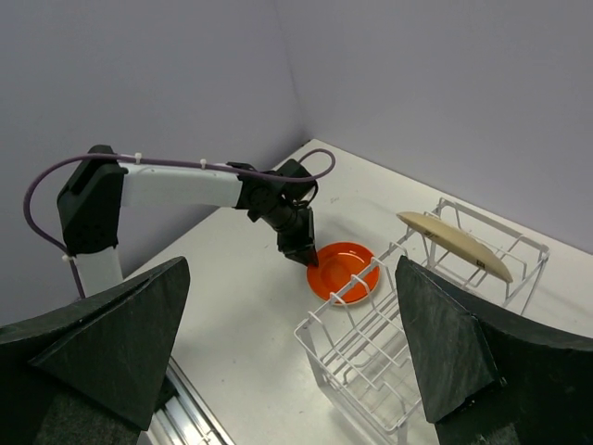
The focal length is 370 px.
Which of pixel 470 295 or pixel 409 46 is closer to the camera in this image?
pixel 470 295

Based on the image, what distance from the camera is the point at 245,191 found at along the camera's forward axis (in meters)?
0.60

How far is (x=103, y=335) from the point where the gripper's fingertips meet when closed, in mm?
76

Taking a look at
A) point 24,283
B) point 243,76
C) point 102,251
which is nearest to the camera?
point 102,251

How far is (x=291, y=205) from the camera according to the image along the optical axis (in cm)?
67.8

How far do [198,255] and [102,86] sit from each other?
1.402 ft

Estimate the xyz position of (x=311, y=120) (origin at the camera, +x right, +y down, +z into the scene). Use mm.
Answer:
(25, -308, 1123)

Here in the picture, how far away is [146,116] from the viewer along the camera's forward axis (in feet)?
2.70

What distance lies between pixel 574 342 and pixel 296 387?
2.102 ft

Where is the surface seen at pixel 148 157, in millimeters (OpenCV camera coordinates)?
(-369, -152, 865)

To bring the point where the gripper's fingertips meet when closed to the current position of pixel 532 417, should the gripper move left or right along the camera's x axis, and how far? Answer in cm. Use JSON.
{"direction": "right", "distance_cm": 4.5}

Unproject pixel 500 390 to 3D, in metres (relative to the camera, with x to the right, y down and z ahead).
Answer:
(0.038, 0.033, 0.069)

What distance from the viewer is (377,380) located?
623 mm

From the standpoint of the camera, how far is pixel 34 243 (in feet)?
2.52

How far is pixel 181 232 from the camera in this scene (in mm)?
1010

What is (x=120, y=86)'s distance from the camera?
0.76 metres

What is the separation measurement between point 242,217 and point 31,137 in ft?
1.58

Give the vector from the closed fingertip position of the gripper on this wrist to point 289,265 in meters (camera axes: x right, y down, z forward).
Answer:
(-0.027, 0.083, 0.682)

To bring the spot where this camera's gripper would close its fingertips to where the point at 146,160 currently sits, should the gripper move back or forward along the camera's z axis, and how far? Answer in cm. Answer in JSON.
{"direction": "forward", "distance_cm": 37.3}

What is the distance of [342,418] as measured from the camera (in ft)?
1.95

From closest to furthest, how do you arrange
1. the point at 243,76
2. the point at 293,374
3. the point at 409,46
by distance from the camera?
1. the point at 293,374
2. the point at 409,46
3. the point at 243,76

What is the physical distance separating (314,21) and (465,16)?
381 mm

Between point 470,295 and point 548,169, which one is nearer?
point 470,295

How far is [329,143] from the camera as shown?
44.25 inches

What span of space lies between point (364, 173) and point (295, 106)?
1.067 feet

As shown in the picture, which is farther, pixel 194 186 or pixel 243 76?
pixel 243 76

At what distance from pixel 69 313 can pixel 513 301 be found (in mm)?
736
